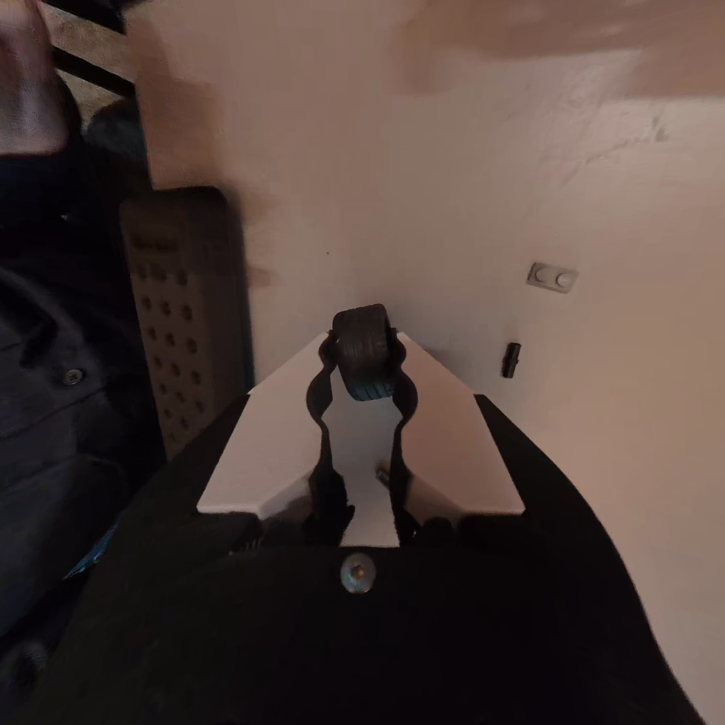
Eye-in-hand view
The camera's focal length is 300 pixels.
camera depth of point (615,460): 14 centimeters
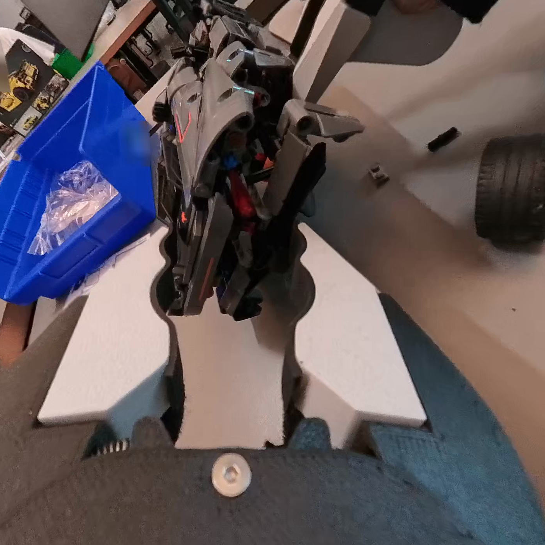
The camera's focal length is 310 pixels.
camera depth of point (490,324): 15 centimeters
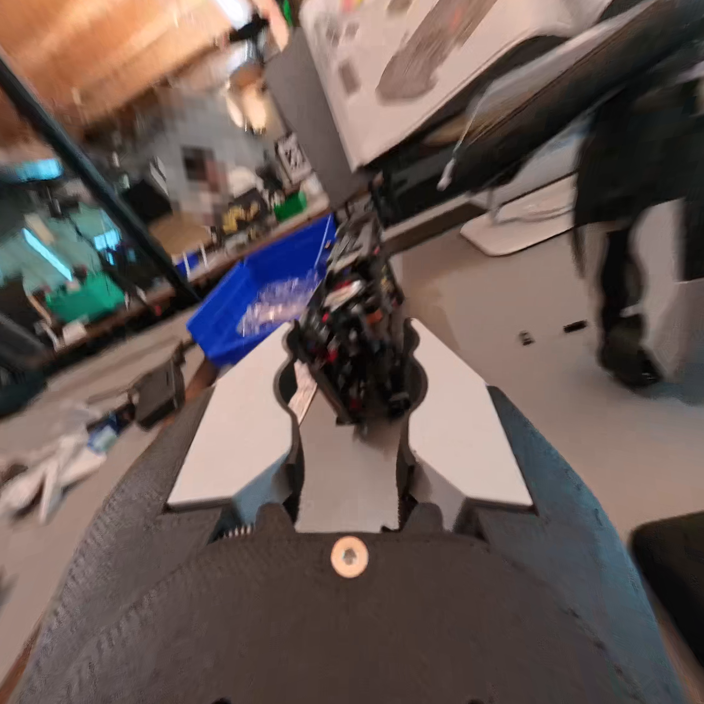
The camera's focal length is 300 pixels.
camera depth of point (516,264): 37 centimeters
